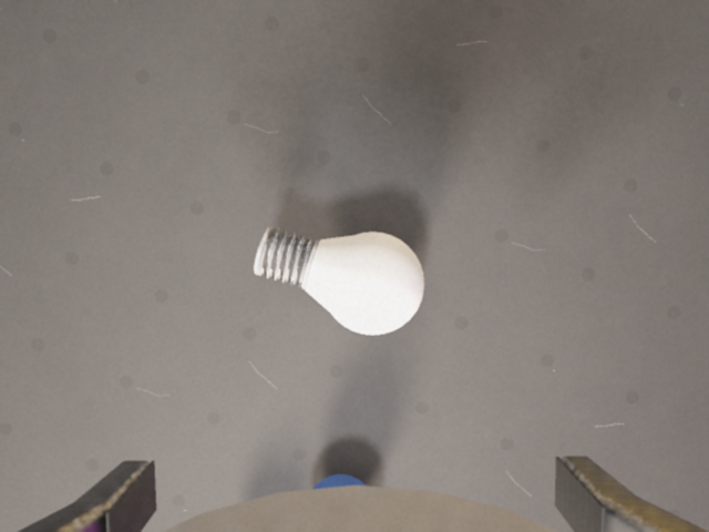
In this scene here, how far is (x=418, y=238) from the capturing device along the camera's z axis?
23.9 cm

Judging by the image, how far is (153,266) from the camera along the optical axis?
0.241 meters

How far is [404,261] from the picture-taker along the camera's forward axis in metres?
0.198

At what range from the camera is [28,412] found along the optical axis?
9.71 inches

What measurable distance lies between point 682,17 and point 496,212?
14.0cm

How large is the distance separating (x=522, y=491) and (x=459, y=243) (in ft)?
0.483

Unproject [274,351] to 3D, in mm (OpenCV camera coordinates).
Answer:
(-45, 48, 244)

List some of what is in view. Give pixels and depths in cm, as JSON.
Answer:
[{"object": "bulb", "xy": [349, 276], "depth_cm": 19.4}]

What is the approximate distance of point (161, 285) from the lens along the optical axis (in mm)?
241

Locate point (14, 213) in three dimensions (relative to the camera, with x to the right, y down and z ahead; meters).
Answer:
(-0.186, -0.029, 0.238)

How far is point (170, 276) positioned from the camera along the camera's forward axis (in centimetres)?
24.1

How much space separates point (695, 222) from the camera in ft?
0.783

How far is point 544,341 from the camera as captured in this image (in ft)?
0.799

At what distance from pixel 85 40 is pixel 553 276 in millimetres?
282

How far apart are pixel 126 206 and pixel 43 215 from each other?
46mm
